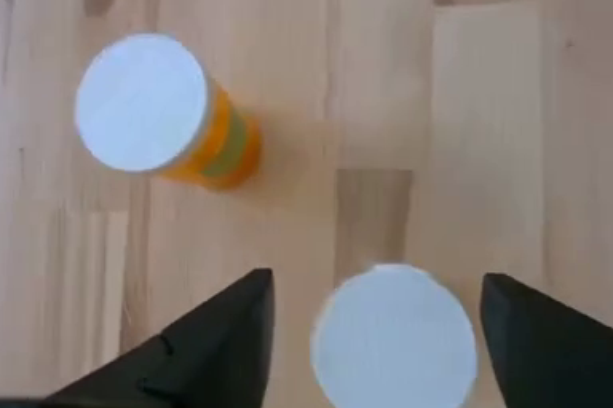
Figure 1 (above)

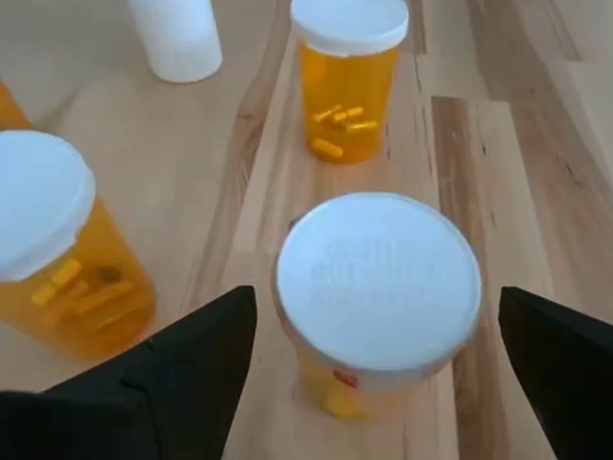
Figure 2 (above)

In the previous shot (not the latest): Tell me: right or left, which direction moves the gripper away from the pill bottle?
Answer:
Right.
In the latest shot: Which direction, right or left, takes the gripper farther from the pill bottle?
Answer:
Right.
